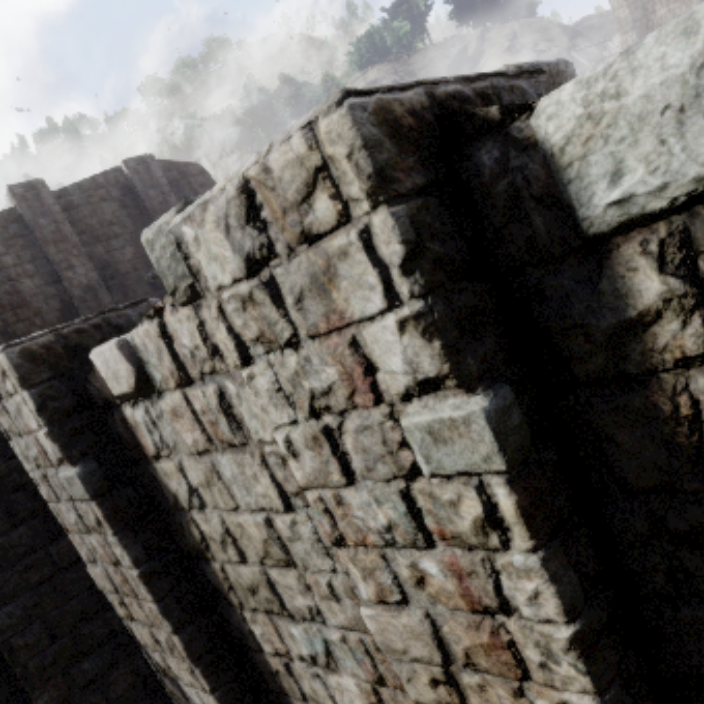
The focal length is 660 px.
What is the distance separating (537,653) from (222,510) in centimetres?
296

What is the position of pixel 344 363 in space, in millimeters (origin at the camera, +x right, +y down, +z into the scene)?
(-16, 62, 2661)

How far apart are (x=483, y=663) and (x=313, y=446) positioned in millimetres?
1251

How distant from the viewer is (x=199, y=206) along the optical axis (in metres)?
2.94

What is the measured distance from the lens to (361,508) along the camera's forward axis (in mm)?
2958

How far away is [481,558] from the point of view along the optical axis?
2.52 m

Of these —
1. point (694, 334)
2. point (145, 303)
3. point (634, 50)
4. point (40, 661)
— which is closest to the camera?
point (634, 50)

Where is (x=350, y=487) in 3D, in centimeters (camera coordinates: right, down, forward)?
(0, 62, 295)

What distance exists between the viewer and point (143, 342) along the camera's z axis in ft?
15.4

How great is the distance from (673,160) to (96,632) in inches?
339

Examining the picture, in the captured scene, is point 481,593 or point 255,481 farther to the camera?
point 255,481

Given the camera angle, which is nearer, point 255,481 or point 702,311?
point 702,311

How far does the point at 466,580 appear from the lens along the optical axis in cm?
263

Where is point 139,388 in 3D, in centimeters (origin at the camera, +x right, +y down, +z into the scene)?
(-146, 30, 489)

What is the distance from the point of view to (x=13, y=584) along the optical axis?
799 centimetres

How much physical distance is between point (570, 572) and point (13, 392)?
4.88 metres

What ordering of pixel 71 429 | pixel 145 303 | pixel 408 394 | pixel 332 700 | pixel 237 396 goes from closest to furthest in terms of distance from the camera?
1. pixel 408 394
2. pixel 237 396
3. pixel 332 700
4. pixel 71 429
5. pixel 145 303

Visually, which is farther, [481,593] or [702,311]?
[481,593]

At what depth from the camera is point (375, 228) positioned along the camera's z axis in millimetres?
2295

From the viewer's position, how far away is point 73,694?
8.09m

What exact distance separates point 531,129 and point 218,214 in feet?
4.25

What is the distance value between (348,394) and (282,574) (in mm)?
2470

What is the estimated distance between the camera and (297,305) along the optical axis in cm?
273
